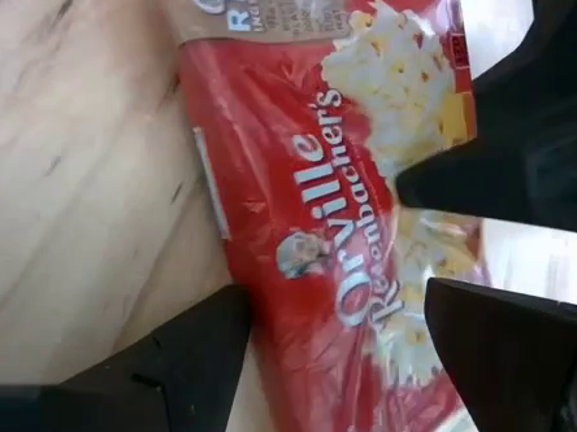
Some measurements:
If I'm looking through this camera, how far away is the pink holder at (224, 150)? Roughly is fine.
This photo doesn't show any pink holder.
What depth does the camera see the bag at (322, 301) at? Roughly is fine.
94 millimeters
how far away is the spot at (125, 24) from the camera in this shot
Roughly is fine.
82 millimeters
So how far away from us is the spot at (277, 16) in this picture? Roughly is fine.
90 millimeters
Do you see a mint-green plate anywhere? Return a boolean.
False
